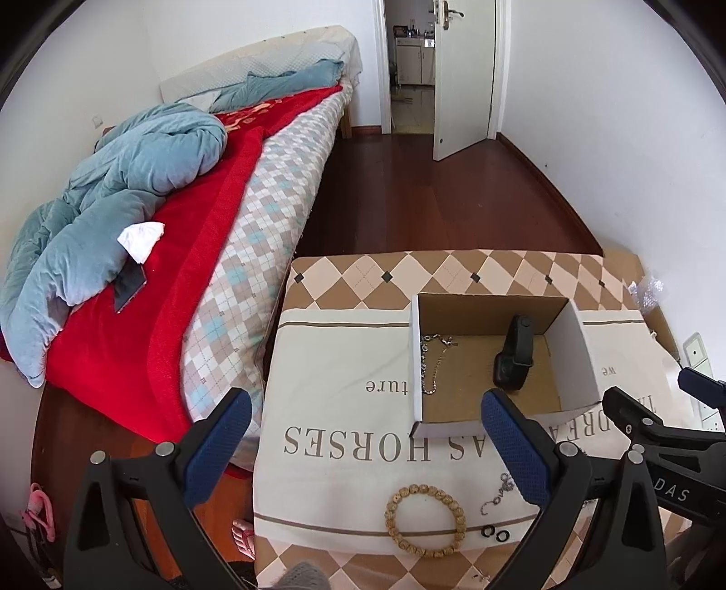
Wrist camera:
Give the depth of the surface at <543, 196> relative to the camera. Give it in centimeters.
129.1
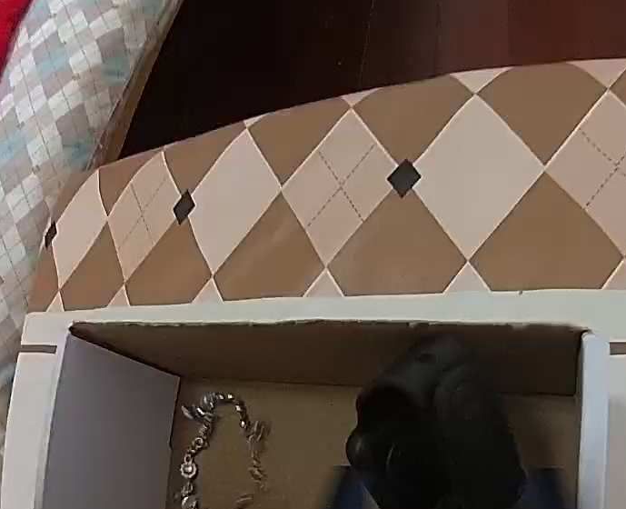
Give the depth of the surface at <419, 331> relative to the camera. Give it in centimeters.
14.1
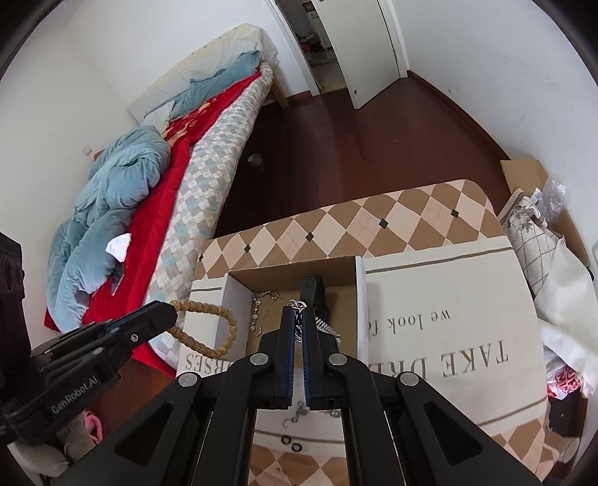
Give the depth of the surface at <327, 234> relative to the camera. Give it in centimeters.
36.9
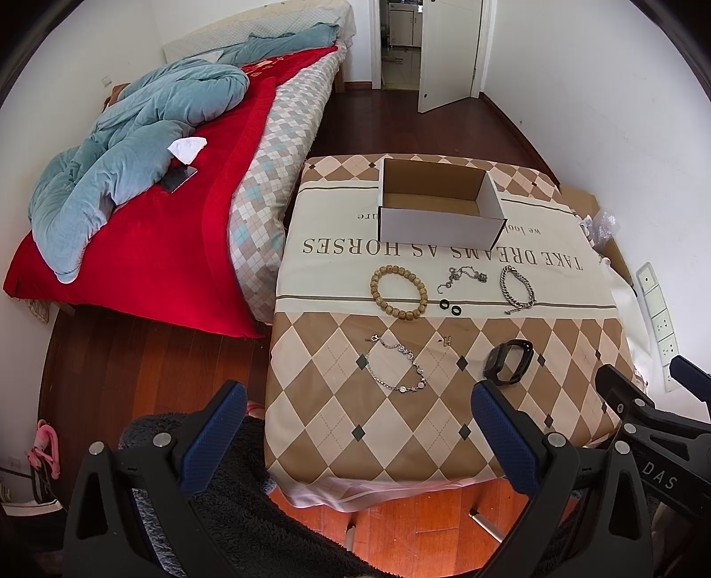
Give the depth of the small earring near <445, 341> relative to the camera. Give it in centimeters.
31.9
